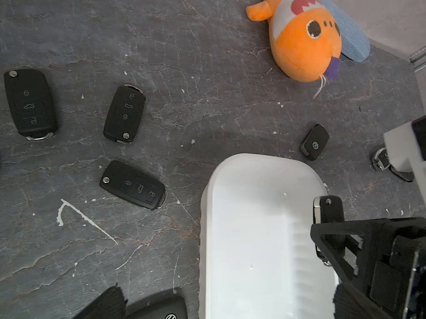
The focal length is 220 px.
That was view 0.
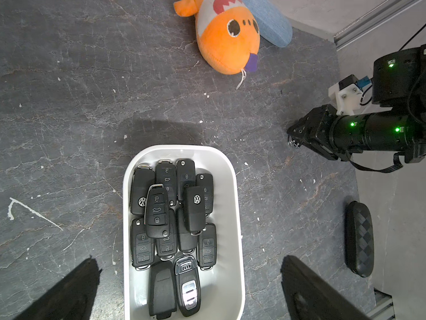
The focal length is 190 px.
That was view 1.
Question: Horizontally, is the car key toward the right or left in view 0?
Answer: left

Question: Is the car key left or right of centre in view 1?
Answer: left

